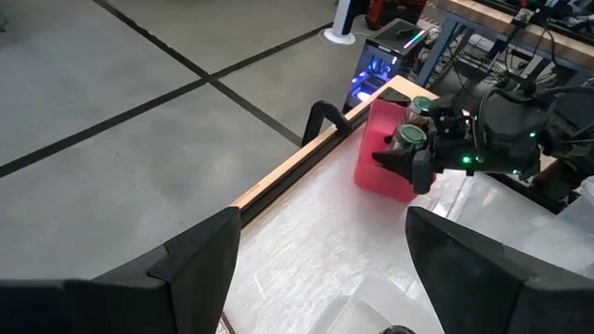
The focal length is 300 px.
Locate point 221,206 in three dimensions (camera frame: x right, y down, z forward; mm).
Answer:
(-374, 178, 1450)

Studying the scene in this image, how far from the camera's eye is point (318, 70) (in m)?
2.38

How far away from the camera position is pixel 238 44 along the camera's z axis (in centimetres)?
242.8

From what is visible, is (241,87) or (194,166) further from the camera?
(241,87)

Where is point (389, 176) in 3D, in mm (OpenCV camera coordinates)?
(148, 12, 492)

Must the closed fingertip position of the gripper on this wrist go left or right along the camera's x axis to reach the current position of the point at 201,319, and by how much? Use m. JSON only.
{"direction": "left", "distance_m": 0.035}

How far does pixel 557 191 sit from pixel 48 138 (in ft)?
6.71

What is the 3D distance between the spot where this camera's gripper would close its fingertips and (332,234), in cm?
36.4

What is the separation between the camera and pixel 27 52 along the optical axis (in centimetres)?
194.9

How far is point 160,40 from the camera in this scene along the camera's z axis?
2.29 metres

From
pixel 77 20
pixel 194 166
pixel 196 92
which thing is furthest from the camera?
pixel 77 20

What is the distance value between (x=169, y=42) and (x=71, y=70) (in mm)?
702

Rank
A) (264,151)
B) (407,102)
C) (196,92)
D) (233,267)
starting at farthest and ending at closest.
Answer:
(196,92) → (264,151) → (407,102) → (233,267)

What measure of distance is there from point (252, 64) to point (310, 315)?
217.2 cm

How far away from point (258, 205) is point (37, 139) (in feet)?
5.51

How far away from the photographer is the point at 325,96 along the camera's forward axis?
215.8 centimetres

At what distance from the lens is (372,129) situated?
611 mm

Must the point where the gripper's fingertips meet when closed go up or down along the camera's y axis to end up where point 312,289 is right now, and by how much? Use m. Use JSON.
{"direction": "down", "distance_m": 0.142}

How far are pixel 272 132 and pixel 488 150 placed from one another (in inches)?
60.36

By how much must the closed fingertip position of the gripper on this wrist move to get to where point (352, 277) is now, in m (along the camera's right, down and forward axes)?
(0.065, 0.133, 0.312)

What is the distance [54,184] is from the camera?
138.4 centimetres

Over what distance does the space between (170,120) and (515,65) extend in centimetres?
255.8

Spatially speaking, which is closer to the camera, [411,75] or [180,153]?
[180,153]

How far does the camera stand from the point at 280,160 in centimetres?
169.7

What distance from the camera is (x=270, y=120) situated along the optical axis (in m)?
1.90

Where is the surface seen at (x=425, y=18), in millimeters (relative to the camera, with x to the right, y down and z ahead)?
(1274, -1525, 2998)

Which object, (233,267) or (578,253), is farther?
(578,253)
